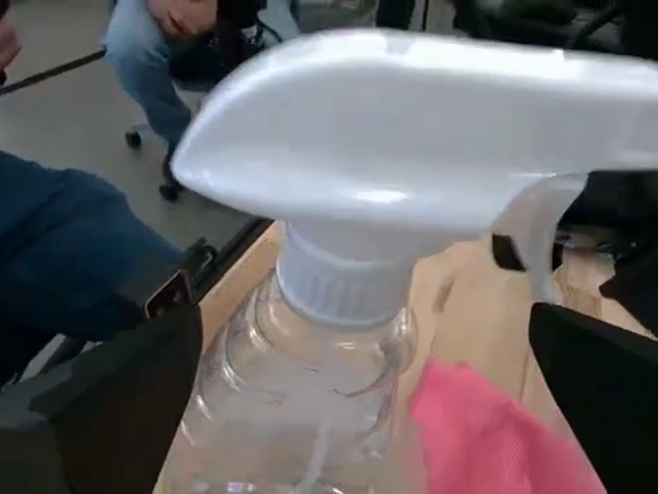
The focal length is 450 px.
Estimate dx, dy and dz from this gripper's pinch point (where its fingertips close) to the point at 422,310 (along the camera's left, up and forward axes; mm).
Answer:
(-72, -37, 281)

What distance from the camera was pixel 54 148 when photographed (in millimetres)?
1788

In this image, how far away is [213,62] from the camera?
1.34 metres

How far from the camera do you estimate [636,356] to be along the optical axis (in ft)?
0.25

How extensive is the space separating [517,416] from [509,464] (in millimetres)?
37

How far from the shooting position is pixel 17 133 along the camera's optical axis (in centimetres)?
182.6

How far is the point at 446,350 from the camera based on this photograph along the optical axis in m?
0.36

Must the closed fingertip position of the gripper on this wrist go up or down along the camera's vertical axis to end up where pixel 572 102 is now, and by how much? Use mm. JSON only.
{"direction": "up", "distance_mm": 47}

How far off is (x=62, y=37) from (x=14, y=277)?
2497mm

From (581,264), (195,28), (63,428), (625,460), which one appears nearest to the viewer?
(63,428)

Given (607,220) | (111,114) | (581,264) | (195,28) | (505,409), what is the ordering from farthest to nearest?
(111,114), (195,28), (581,264), (505,409), (607,220)

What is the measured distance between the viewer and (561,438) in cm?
31.9

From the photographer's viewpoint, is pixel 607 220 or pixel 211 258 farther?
pixel 211 258

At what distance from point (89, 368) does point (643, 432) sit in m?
0.09

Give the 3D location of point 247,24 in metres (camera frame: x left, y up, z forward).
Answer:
(0.125, 0.341, 0.678)

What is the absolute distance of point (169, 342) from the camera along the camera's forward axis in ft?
0.28

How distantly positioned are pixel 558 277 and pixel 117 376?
456 millimetres

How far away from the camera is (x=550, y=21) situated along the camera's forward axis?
31.51 inches

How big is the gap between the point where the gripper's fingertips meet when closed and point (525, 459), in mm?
237

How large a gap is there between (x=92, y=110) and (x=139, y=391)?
7.470 feet

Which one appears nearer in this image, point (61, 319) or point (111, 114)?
point (61, 319)

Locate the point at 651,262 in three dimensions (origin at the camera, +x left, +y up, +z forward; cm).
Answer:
(-14.8, -0.7, 20.2)

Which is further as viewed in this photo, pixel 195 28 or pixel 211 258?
pixel 195 28

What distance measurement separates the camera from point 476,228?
0.314 feet

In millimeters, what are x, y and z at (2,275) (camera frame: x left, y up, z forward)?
(367, -32, 495)

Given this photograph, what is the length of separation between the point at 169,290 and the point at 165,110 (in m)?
1.24

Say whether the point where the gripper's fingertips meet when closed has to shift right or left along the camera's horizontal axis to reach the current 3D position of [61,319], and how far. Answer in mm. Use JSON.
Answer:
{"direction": "left", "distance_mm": 319}
